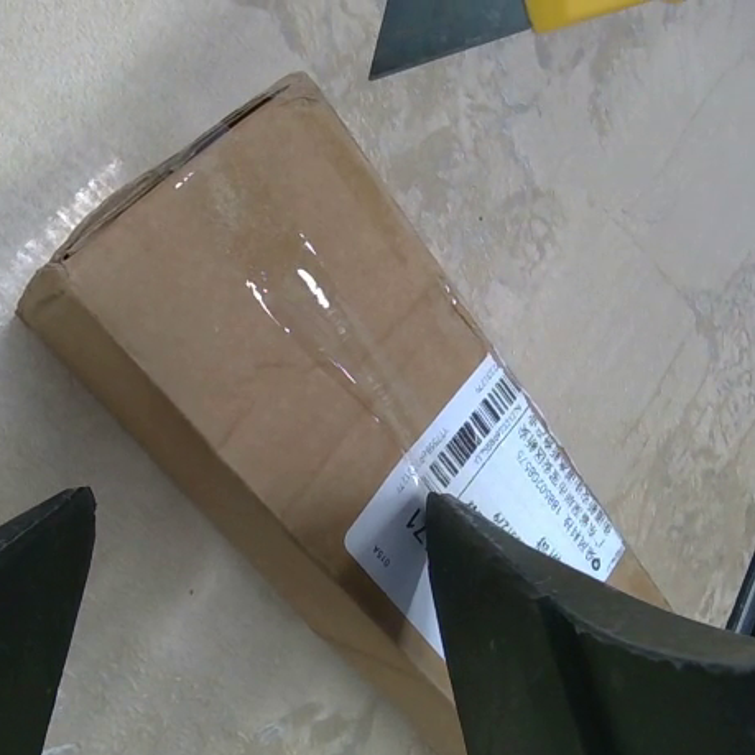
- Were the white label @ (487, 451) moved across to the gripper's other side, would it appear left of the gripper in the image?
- yes
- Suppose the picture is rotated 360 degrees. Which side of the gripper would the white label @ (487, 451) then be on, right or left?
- right
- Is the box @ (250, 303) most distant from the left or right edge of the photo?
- right
